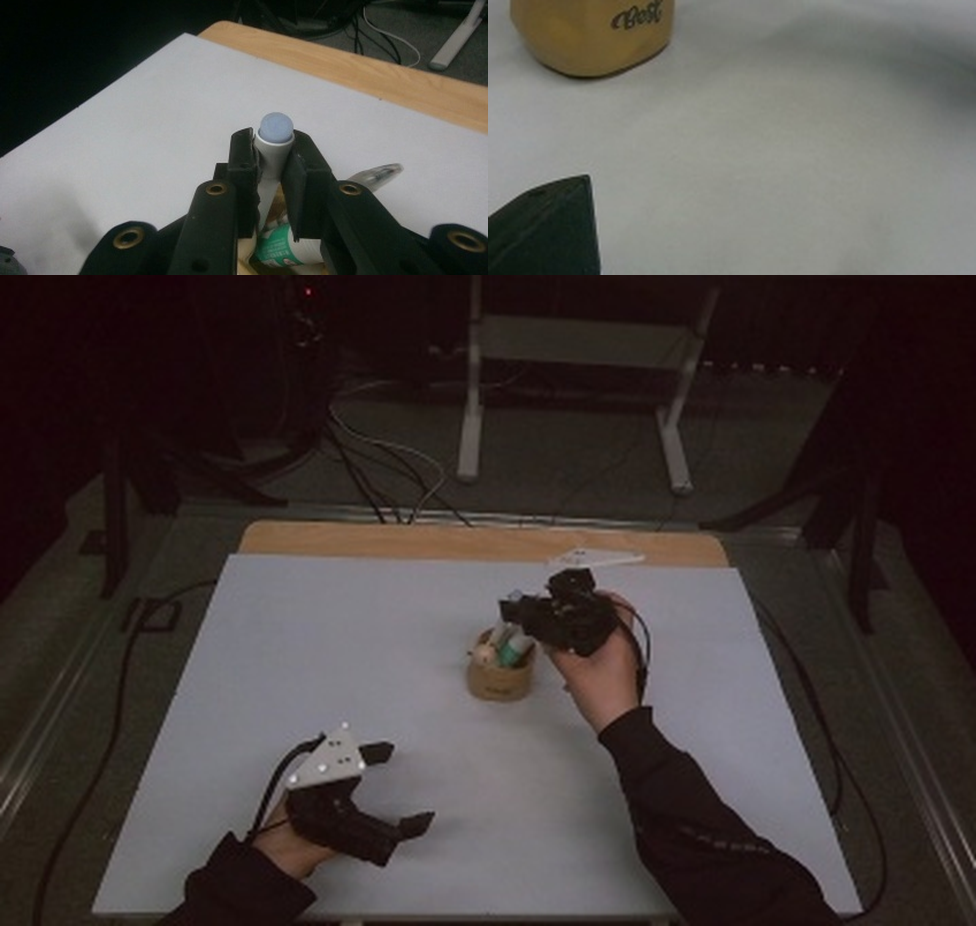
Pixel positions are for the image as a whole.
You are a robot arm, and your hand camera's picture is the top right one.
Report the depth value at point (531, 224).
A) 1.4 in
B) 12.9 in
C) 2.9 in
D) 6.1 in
C
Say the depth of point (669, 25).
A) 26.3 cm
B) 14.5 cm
A
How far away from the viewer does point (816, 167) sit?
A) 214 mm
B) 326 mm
A
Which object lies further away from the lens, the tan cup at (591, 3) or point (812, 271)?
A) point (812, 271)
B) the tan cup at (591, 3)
B
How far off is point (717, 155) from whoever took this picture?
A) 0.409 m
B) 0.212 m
B
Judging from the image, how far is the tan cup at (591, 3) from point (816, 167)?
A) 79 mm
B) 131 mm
B
